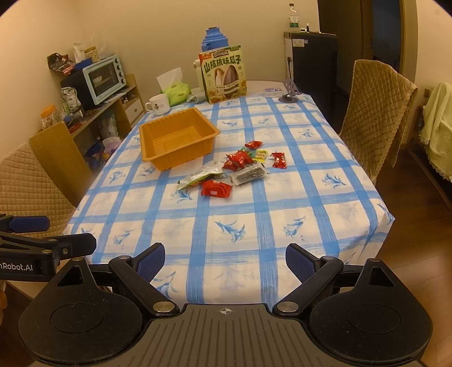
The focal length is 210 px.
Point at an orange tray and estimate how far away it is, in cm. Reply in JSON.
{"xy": [178, 138], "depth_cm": 68.9}
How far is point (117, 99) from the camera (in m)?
1.276
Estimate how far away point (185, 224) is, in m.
0.416
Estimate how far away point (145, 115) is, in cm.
95.3
